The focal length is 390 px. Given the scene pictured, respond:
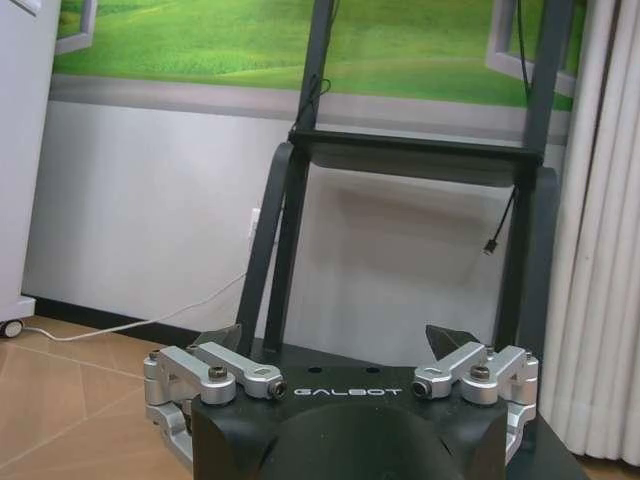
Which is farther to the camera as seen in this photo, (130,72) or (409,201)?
(130,72)

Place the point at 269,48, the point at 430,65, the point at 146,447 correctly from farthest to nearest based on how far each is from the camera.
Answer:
1. the point at 269,48
2. the point at 430,65
3. the point at 146,447

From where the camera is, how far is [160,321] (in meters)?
1.167

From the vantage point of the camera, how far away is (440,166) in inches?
31.83

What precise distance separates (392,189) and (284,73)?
446 mm

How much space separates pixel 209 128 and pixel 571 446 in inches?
46.13

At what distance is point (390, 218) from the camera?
1033 mm

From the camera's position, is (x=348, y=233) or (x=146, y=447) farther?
(x=348, y=233)

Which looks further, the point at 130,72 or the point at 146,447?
the point at 130,72

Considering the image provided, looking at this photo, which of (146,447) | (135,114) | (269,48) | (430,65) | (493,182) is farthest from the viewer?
(135,114)

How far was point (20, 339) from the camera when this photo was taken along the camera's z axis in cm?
101.9

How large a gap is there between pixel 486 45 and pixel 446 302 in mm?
663

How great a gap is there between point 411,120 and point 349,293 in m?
0.485

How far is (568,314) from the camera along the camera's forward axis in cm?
81.7

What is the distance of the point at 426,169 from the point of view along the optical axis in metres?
0.857

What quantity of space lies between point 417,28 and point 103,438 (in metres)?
1.150

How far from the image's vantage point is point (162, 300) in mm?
1165

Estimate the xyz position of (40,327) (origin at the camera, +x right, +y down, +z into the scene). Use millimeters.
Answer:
(-803, 248, 1139)

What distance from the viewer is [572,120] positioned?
0.861 metres

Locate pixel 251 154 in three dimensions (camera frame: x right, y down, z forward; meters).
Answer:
(-0.179, -0.251, 1.110)

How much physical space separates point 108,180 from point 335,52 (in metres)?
0.781

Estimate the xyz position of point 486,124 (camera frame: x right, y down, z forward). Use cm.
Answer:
(43.5, -30.0, 98.5)

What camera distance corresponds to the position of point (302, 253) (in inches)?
42.55
